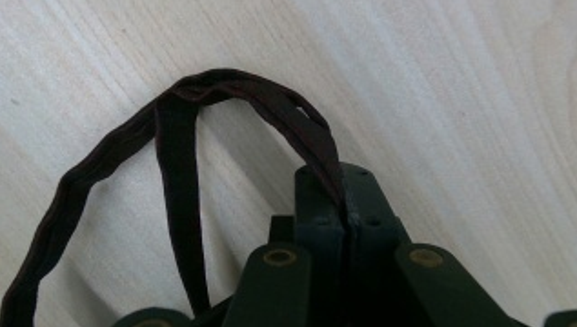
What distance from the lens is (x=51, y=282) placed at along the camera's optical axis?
0.366 ft

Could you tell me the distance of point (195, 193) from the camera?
0.352 feet

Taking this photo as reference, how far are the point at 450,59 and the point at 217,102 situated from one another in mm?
67

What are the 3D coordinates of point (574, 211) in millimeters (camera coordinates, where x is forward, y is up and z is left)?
(124, -16, -92)

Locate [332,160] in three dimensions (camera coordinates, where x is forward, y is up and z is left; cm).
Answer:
(8.5, 0.1, -0.9)

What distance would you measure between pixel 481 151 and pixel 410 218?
29 mm

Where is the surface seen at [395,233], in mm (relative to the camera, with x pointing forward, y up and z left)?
(78, -14, -21)

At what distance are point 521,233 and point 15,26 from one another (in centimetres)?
15.6

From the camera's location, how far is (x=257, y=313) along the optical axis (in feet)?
0.192

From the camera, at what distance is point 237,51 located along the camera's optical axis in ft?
0.351

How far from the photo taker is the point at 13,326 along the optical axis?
0.090m

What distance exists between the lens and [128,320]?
0.060m

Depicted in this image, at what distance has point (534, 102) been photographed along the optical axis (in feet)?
0.385

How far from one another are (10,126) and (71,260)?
0.040 meters

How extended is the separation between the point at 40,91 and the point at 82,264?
0.048m

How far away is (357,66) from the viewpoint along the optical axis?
0.363 ft

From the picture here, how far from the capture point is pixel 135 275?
0.373 ft

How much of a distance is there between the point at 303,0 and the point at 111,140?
0.063 m
